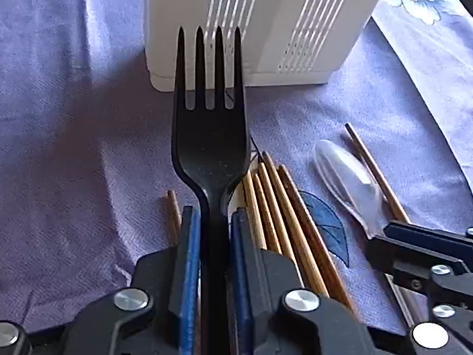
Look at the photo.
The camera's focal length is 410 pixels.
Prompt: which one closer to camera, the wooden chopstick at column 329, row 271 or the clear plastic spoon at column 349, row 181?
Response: the wooden chopstick

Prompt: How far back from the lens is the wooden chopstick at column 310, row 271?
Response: 20.9 cm

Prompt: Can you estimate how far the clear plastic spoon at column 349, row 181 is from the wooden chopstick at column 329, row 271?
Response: 6.4 cm

